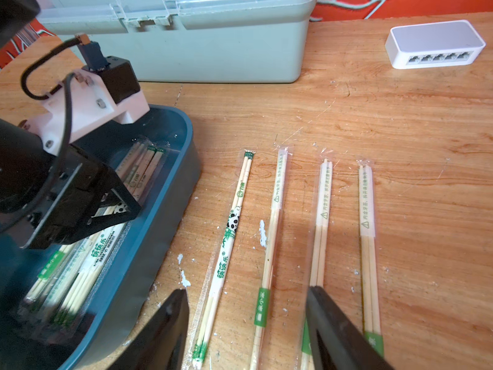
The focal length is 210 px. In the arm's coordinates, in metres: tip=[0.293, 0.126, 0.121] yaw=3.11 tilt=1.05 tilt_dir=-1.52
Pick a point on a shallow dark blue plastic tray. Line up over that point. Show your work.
Shallow dark blue plastic tray: pixel (1, 258)
Spot straight below the gripper: (265, 312)
Gap right in the image ≈ -0.257 m
Gap up in the image ≈ 0.039 m
Image right, in the arm's axes = (cos(yaw), sin(yaw)) = (cos(3.11), sin(3.11)) = (-1.000, 0.032)
Image up, in the arm's axes = (-sin(yaw), cos(yaw)) = (-0.032, -1.000)
Move = gap right × image right + gap up × image up = -0.257 × (-1.000, 0.032) + 0.039 × (-0.032, -1.000) = (0.256, -0.047) m
New position = tip + move = (0.293, 0.126) + (0.256, -0.047) = (0.549, 0.079) m
Length of the move = √(0.256² + (-0.047)²) = 0.260 m
Lined up before moving (within 0.02 m)? 0.260 ≥ 0.02, so no
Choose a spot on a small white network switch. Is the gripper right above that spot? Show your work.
Small white network switch: pixel (443, 44)
Spot straight below the gripper: (265, 312)
Gap right in the image ≈ 0.264 m
Gap up in the image ≈ 0.301 m
Image right, in the arm's axes = (cos(yaw), sin(yaw)) = (cos(3.11), sin(3.11)) = (-1.000, 0.032)
Image up, in the arm's axes = (-sin(yaw), cos(yaw)) = (-0.032, -1.000)
Move = gap right × image right + gap up × image up = 0.264 × (-1.000, 0.032) + 0.301 × (-0.032, -1.000) = (-0.274, -0.293) m
New position = tip + move = (0.293, 0.126) + (-0.274, -0.293) = (0.019, -0.167) m
Length of the move = √((-0.274)² + (-0.293)²) = 0.401 m
Lined up (within 0.02 m)? 0.401 ≥ 0.02, so no
